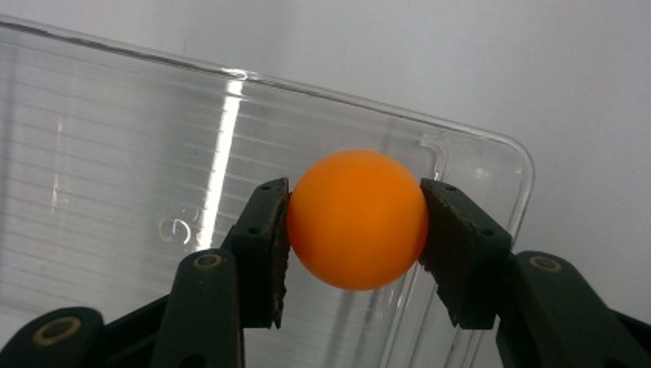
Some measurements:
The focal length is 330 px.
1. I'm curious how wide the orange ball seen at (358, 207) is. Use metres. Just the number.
0.036
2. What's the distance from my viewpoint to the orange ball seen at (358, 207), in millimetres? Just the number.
77
